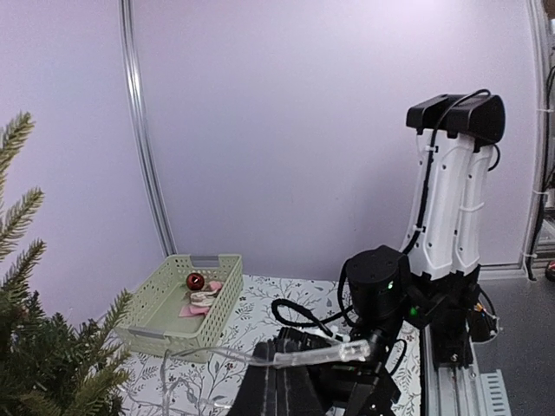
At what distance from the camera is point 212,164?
770 millimetres

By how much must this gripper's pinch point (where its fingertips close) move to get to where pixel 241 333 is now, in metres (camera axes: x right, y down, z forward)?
(-0.067, 0.206, 0.457)

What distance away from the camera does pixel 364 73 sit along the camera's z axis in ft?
1.865

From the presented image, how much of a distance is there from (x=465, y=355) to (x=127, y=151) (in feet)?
3.031

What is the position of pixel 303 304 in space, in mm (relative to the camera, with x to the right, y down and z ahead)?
(63, 217, 614)

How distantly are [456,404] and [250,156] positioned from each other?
2.199 feet

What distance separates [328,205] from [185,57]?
1.752ft

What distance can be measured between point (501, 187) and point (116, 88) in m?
1.013

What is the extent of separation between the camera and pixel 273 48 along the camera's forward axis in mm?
614

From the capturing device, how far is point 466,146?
0.974ft

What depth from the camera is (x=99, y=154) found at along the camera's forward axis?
668mm

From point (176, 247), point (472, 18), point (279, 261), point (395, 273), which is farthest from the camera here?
point (176, 247)

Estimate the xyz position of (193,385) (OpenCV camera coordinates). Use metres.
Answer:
(-0.138, 0.307, 0.426)

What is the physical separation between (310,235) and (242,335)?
1.023 ft

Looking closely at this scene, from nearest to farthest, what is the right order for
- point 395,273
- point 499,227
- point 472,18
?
1. point 395,273
2. point 472,18
3. point 499,227

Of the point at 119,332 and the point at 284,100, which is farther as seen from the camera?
the point at 284,100

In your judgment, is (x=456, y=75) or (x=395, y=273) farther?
(x=456, y=75)

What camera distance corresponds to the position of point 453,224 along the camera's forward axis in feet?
1.064

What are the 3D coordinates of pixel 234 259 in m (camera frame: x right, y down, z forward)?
(-0.097, 0.134, 0.702)

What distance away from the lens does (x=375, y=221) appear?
67.2cm

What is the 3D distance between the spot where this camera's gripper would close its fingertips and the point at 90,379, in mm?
164

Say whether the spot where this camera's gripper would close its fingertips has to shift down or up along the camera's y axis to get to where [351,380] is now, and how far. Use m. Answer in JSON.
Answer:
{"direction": "down", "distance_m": 0.113}

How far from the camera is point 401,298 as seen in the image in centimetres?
30.5

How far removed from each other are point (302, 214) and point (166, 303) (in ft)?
1.318

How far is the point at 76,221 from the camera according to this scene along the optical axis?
0.605 meters

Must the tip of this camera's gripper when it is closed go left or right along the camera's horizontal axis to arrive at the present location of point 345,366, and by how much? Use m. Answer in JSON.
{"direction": "right", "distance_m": 0.071}

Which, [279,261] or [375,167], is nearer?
[375,167]
